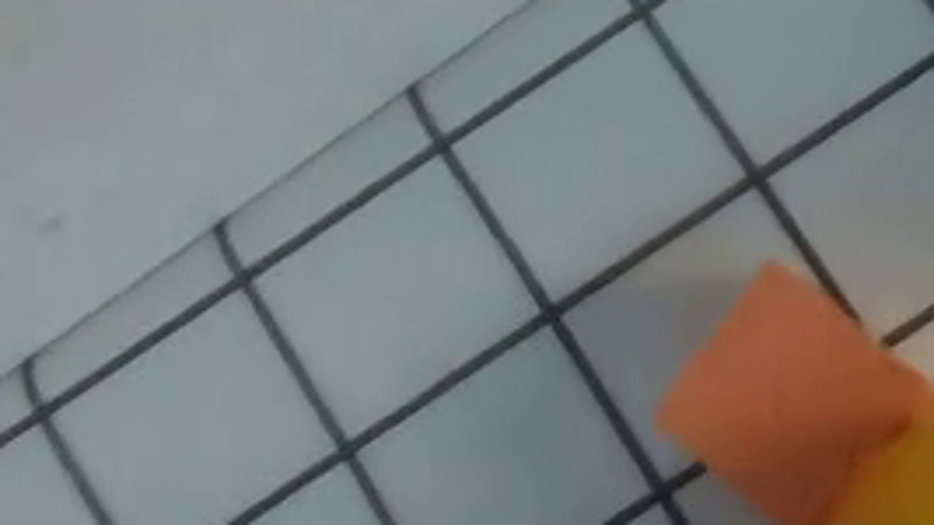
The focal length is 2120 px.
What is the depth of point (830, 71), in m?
0.425
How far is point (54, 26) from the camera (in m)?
0.340
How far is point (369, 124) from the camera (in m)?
0.439
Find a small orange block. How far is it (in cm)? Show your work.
Location: (792, 390)
Endpoints: (727, 483), (861, 326)
Span in the image = sqrt((861 - 727)^2 + (483 - 326)^2) = 206 px
True span ≈ 3.8 cm
Depth = focal length * true span / span in the image = 2120 * 3.8 / 206 = 39.1 cm
